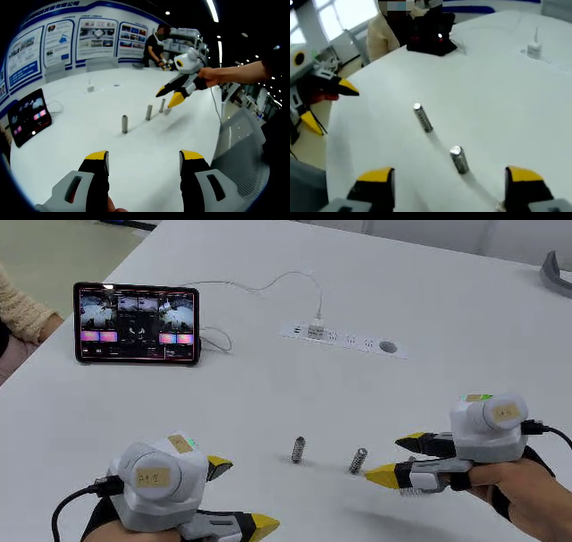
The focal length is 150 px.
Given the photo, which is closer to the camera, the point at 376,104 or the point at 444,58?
the point at 376,104

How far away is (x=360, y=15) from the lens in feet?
10.723

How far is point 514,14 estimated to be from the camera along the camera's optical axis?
0.688 meters

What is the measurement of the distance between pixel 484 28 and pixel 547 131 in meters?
0.561

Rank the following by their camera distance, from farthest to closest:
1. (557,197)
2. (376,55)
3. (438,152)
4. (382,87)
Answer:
(376,55)
(382,87)
(438,152)
(557,197)

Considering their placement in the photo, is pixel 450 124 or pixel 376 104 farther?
pixel 376 104

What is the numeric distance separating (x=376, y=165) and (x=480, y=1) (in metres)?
2.986

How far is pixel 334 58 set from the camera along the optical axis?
219.1 cm

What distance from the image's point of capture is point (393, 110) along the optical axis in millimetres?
332

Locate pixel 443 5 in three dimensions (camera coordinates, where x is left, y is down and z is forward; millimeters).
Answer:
(-244, -2553, 3204)

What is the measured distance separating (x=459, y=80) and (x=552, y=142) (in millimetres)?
238

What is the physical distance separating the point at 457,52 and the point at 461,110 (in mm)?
257

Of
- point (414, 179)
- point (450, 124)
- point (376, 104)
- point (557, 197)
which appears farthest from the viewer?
point (376, 104)

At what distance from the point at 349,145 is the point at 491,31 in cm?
62.8

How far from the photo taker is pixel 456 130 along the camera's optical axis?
0.792 feet

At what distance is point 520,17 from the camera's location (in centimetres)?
61.9

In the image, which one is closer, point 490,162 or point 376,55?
point 490,162

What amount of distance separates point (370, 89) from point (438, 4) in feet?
7.073

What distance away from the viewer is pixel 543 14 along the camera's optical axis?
3.587 feet

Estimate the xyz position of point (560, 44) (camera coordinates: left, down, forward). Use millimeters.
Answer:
(-427, -204, 333)

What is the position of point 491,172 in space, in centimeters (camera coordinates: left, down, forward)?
(-7.7, 8.9, 17.1)

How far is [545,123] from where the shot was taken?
0.188 meters

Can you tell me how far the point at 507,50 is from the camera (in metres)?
0.381
